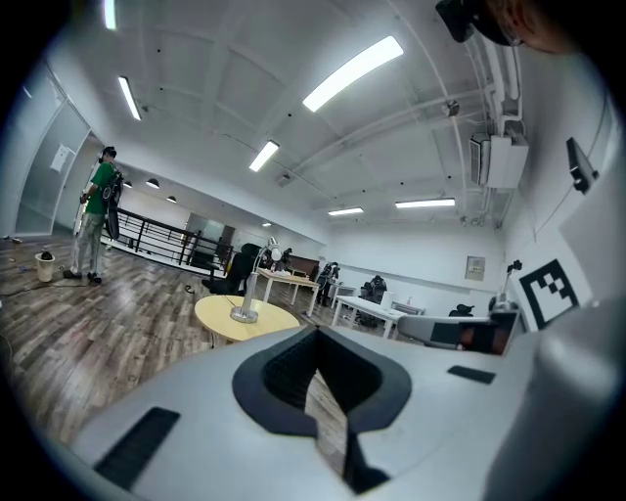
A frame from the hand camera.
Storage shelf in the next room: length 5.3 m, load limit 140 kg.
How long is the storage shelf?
The storage shelf is 5.3 m long.

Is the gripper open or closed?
It looks slightly open.

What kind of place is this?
It is a large indoor room with wood-look flooring, white walls and several tables.

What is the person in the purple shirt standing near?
The standing person's shirt is green, not purple, and they are near a small bucket on the floor.

For this image, determine the depth of the lamp located at column 249, row 295. Report lengths in feet. Digits only.
2.4

Which is at a greater distance from the camera, the surface at column 379, row 222 or the surface at column 284, row 142?
surface at column 379, row 222

Depth reading at the surface at column 297, row 213? Report lengths in feet. Digits only.
17.5

